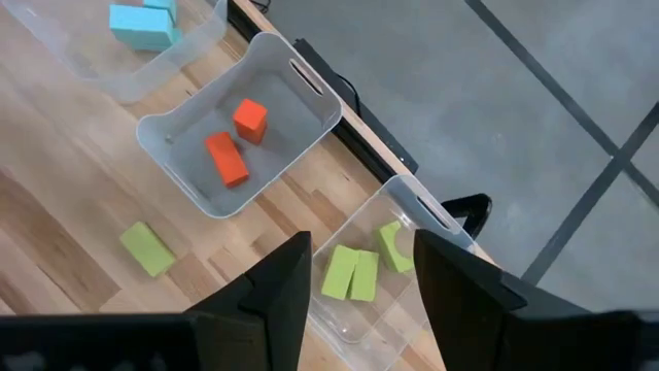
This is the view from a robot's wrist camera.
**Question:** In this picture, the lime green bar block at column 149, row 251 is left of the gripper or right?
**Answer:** Left

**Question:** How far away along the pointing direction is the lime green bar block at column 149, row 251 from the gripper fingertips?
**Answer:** 240 mm

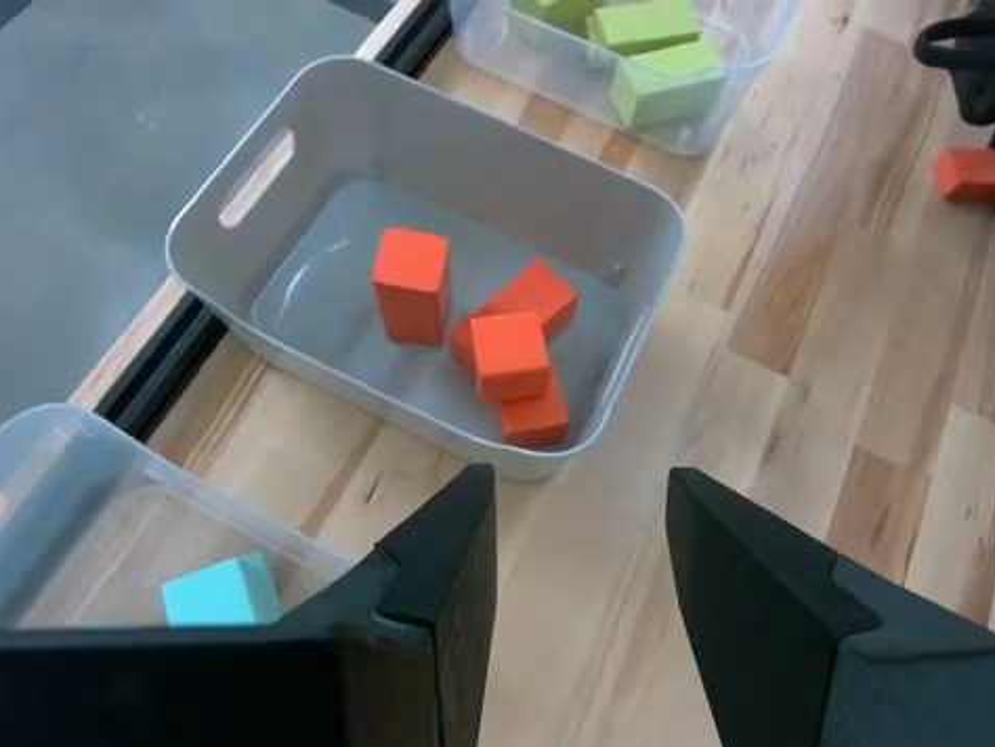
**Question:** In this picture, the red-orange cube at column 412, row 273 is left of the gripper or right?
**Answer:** Left

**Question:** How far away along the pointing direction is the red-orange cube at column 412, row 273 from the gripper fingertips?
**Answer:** 201 mm

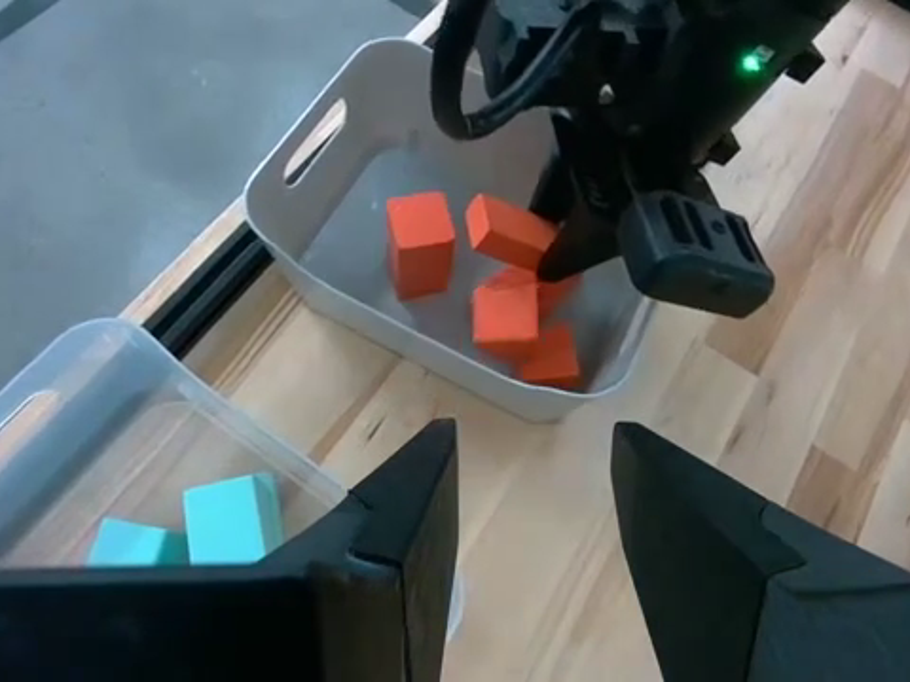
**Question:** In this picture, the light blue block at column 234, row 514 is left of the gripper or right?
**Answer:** Left

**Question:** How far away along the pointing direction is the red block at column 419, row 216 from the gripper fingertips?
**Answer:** 211 mm

